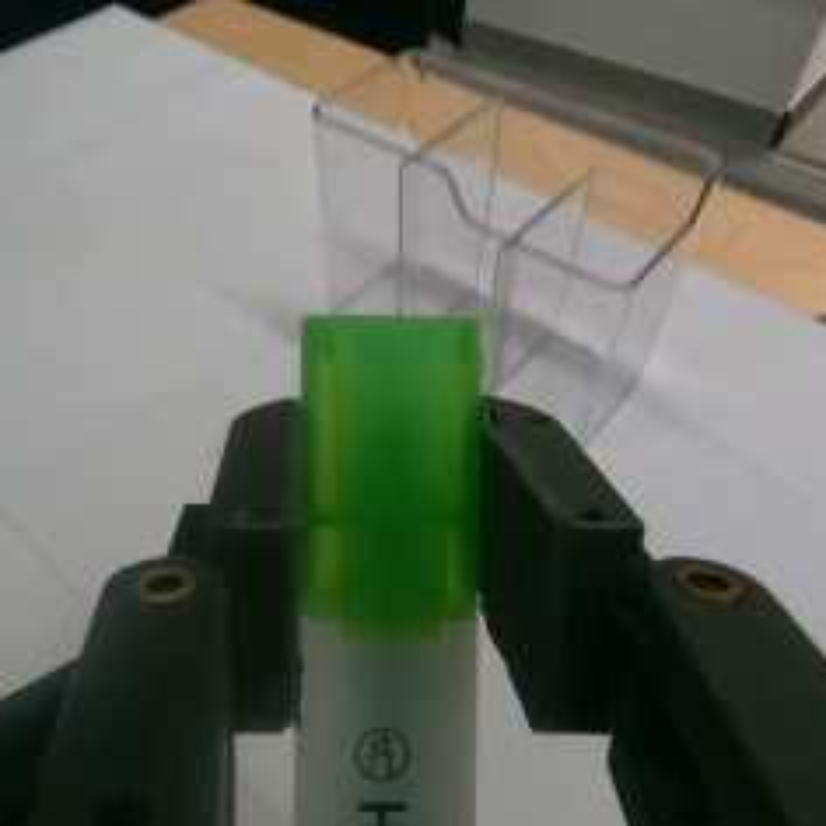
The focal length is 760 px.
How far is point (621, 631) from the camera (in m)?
0.073
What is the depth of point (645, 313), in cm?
24.9
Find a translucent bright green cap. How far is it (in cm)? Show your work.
Location: (390, 369)
Endpoints: (390, 316), (390, 635)
Size in the image = 635 - 316 = 319 px
Actual size ≈ 3.7 cm
Depth = focal length * actual size / size in the image = 760 * 3.7 / 319 = 8.8 cm
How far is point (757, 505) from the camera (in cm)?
27.4
